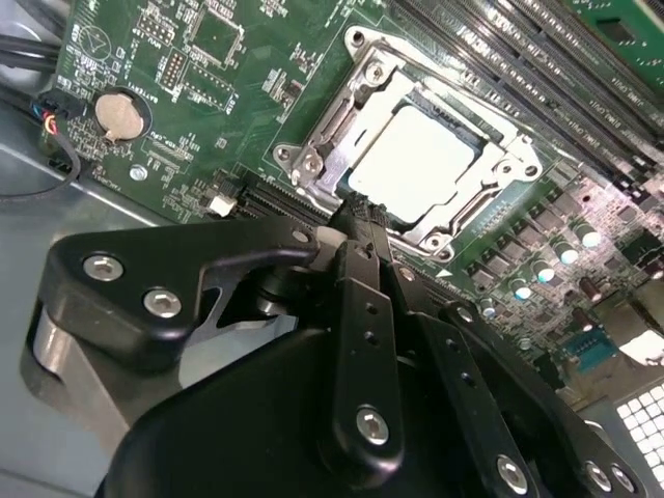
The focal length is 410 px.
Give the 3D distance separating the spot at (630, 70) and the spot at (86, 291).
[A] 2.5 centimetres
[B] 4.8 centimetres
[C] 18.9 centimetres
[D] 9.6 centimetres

[C]

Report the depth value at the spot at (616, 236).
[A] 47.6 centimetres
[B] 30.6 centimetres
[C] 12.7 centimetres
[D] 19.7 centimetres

[D]

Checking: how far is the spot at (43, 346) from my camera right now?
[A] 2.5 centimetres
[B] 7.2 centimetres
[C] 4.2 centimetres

[B]

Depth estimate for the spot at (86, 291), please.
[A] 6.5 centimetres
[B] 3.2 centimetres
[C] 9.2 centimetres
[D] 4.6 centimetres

[A]

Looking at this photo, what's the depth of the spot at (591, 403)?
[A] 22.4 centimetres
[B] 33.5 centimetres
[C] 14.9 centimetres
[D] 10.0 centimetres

[A]

